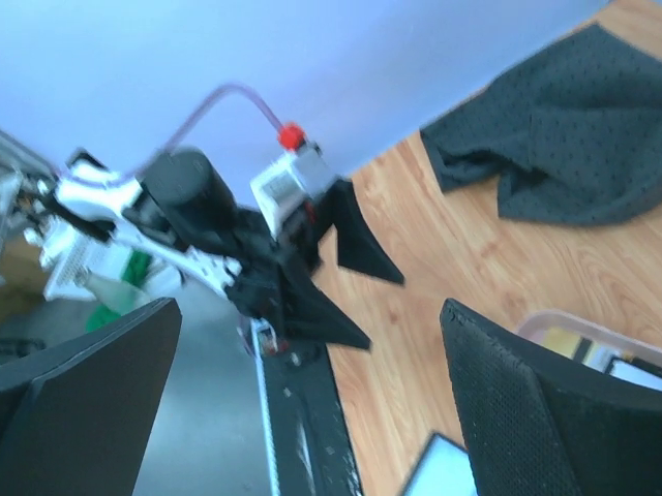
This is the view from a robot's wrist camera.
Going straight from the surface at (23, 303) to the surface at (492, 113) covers 302 cm.
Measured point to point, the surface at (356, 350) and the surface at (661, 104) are 50 cm apart.
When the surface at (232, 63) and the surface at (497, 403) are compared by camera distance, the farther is the surface at (232, 63).
